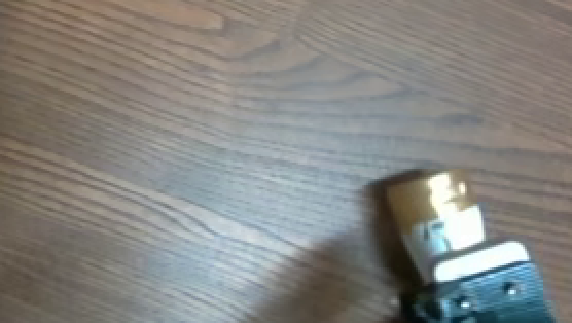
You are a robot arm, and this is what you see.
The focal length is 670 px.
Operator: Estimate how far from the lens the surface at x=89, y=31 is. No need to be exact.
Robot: The surface at x=89, y=31 sits about 424 millimeters away.
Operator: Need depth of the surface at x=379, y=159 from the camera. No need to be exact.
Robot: Approximately 466 millimeters.
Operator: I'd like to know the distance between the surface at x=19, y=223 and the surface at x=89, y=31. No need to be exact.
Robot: About 132 millimeters, straight-line.
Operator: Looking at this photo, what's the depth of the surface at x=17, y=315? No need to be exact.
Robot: Roughly 393 millimeters.
